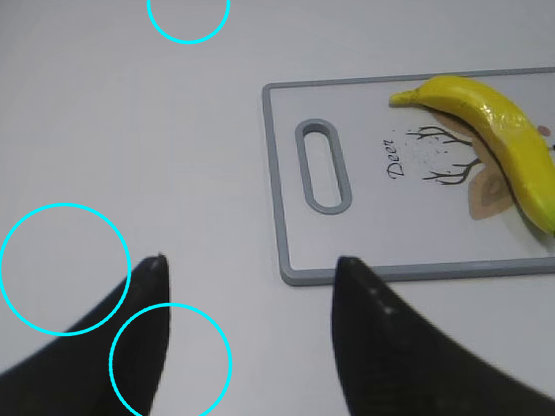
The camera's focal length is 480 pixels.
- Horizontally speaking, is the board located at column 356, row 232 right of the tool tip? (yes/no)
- yes
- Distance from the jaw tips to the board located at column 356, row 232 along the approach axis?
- 24.9 cm
